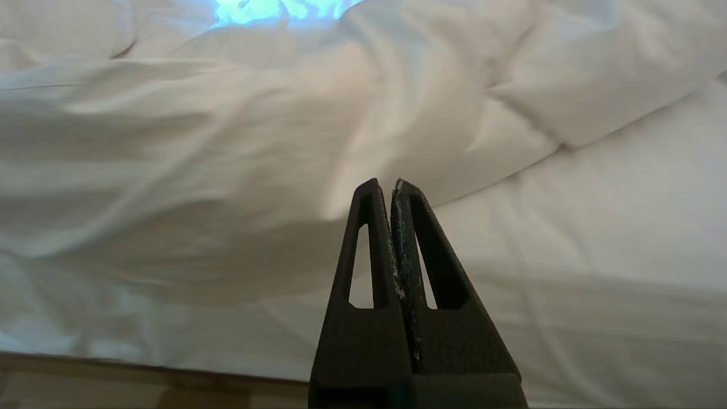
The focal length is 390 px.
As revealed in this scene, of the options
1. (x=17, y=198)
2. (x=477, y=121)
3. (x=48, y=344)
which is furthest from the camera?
(x=48, y=344)

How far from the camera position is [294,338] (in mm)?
456

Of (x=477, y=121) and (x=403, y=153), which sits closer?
(x=403, y=153)

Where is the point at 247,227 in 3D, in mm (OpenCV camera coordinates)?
(-72, 14, 241)

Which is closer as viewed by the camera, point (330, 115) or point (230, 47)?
point (330, 115)

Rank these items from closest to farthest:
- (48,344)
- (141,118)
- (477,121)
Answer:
(141,118) → (477,121) → (48,344)

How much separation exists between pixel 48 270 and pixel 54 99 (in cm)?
36.2

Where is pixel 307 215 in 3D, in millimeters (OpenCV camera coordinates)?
(-36, 7, 248)

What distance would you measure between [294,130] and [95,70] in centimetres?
9.8

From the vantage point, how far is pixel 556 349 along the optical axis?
0.40 metres

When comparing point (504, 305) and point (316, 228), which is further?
point (504, 305)

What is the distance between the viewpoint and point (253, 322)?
45.3 centimetres

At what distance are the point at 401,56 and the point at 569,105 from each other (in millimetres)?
193

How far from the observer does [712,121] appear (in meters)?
0.49

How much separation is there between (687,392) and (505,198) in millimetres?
282

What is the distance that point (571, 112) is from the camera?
410mm

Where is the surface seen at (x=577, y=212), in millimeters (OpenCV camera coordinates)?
(220, 8, 400)

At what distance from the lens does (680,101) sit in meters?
0.52

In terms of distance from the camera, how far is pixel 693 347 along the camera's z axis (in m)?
0.38

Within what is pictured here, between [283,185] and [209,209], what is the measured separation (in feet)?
0.14

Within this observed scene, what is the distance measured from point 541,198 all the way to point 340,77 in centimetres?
26.0

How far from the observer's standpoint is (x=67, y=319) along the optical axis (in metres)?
0.50

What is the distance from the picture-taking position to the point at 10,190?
0.22 metres
